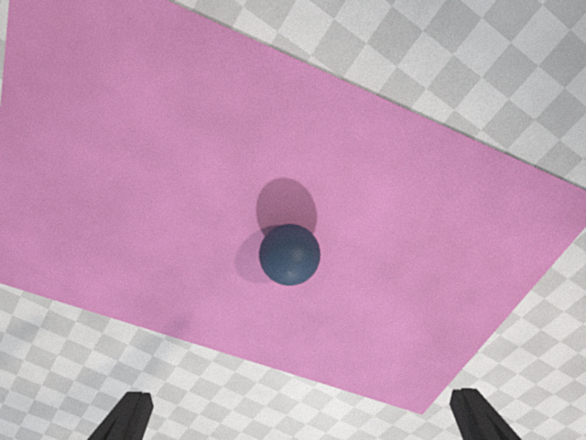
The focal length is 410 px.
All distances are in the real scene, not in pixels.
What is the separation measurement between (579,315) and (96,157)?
0.333m

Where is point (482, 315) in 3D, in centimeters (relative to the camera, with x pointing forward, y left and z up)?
(28.6, -13.2, -6.7)

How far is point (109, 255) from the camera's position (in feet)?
0.876

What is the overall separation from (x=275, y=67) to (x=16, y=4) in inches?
5.07

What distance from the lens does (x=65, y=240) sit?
262 millimetres

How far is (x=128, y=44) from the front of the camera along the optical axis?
208 millimetres

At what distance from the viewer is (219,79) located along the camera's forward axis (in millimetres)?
215

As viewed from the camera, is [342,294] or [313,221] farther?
[342,294]

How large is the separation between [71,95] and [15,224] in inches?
3.79

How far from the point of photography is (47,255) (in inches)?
10.54

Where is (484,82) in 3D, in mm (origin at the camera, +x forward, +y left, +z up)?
(215, -101, 72)

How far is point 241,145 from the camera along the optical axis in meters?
0.231

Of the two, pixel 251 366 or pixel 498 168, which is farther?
pixel 251 366

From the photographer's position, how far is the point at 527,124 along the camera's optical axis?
22.5 cm

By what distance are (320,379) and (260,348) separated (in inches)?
2.17

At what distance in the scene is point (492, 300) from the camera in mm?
280

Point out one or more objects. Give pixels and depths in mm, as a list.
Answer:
- ball (289,254): 225 mm

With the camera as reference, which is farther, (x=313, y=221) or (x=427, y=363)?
(x=427, y=363)
